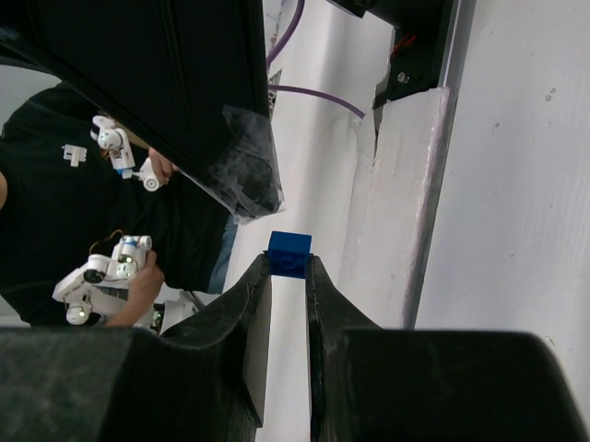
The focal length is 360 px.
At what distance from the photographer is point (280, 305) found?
577 millimetres

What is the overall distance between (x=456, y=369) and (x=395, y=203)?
0.343 meters

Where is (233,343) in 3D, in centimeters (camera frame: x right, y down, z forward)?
(-1.3, 2.3, 6.7)

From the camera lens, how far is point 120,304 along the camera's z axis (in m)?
0.833

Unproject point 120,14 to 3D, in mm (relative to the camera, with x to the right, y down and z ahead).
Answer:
(-46, -52, 91)

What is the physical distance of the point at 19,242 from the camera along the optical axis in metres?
0.804

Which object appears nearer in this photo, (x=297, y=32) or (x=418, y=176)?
(x=418, y=176)

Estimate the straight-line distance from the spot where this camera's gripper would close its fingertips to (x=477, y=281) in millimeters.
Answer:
183

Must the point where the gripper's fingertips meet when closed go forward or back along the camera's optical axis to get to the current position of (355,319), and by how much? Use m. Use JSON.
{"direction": "back", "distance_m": 0.066}

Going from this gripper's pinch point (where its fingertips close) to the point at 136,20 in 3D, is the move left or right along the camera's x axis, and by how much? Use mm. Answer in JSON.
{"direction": "left", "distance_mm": 37}

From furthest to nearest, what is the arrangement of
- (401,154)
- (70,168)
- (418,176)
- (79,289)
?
(70,168) → (79,289) → (401,154) → (418,176)

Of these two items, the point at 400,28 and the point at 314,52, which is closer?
the point at 400,28

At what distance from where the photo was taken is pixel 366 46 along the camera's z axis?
503 millimetres

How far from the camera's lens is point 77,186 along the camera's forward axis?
87.0cm

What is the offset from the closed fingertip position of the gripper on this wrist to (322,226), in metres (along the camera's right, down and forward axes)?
(0.033, -0.009, 0.364)

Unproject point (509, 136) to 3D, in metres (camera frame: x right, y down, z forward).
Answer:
(0.156, -0.062, 0.271)

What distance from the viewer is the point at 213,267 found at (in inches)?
39.23

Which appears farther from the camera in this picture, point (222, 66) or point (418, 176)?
point (418, 176)

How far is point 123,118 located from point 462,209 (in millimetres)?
267

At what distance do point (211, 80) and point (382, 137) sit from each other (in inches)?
13.12

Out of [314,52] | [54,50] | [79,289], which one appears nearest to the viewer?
[54,50]

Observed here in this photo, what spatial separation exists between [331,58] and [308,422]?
0.543 meters

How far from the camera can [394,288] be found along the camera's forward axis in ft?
1.114

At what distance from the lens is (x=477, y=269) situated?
0.886ft

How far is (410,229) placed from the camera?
33.7cm

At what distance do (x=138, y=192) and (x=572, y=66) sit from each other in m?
0.930

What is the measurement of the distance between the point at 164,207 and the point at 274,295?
0.502 metres
